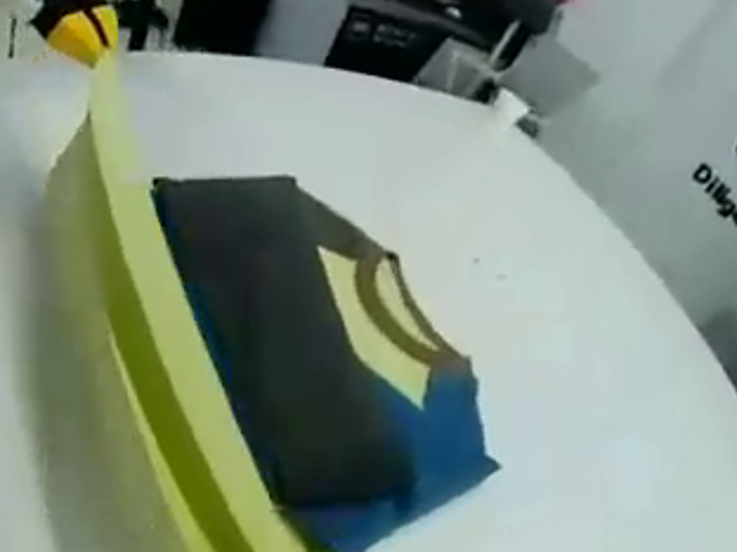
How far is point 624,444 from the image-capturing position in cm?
46.4

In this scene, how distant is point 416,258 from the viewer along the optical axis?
504 mm

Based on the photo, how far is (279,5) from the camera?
7.451 ft

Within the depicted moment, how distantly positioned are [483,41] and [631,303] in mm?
2160

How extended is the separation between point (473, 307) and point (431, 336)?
0.090m

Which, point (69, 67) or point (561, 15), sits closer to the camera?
point (69, 67)

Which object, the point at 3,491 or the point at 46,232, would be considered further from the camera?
the point at 46,232

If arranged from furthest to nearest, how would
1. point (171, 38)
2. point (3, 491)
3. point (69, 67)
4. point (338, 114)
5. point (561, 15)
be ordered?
point (171, 38) → point (561, 15) → point (338, 114) → point (69, 67) → point (3, 491)

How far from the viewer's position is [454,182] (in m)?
0.690

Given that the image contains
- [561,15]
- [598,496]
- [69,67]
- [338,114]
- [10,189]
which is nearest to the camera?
[10,189]

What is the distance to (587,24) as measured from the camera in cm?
219.8

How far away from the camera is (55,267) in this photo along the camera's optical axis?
303 millimetres

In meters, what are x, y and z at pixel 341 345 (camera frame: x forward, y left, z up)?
(0.363, 0.020, -0.051)

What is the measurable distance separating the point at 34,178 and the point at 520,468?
1.563ft

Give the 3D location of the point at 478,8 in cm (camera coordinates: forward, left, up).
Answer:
(254.2, -66.3, 156.6)

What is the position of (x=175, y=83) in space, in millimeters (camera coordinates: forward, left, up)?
(573, 231, 257)

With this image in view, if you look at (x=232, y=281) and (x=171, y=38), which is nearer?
(x=232, y=281)

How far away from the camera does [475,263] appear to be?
555 mm

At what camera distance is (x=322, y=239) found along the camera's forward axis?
0.450 m

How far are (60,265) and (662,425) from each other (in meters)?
0.661

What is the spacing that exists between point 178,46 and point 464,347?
9.149 ft

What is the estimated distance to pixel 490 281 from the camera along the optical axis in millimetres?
541

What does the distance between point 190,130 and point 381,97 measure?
416 mm
